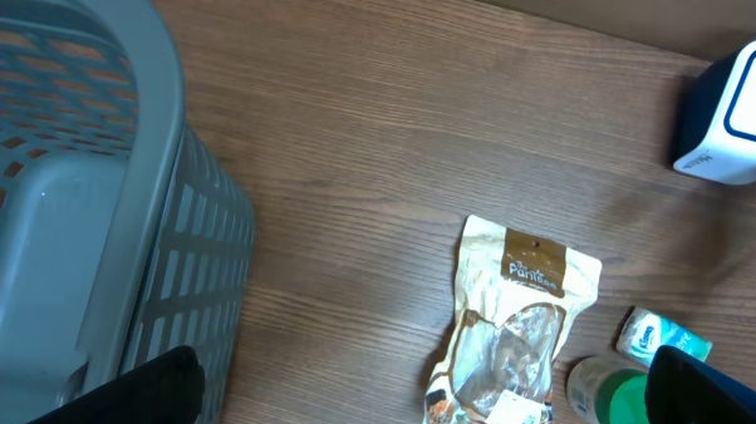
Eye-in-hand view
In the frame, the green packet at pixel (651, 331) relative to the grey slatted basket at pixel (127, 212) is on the right.
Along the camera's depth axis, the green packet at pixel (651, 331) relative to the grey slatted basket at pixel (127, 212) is farther.
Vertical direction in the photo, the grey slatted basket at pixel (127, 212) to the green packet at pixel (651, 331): down.
